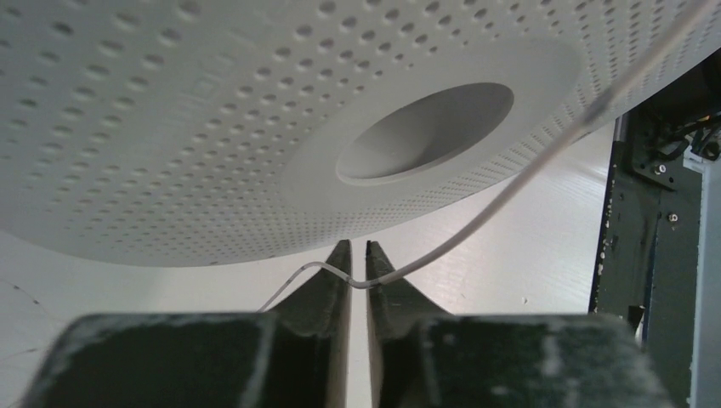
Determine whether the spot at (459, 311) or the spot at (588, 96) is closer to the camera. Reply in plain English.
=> The spot at (588, 96) is nearer the lens.
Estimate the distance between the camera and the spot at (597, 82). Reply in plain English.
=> The camera is 10.4 centimeters from the spot at (597, 82).
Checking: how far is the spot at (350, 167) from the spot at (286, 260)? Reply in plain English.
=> approx 19.0 centimeters
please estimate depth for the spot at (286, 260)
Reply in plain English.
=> Close to 28.5 centimeters.
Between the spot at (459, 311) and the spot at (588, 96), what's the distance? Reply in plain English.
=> roughly 23.9 centimeters
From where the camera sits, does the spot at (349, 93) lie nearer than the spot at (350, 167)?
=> yes
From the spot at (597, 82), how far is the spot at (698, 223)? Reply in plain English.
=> Approximately 42.6 centimeters.
